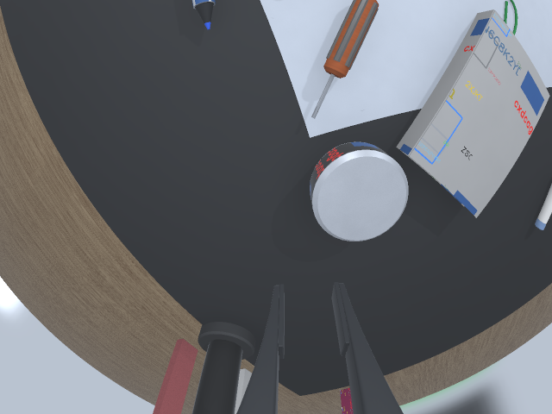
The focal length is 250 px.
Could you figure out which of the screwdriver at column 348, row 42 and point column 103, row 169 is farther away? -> Point column 103, row 169
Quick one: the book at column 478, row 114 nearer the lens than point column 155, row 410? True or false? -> True
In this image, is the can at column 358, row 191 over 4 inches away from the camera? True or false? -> True
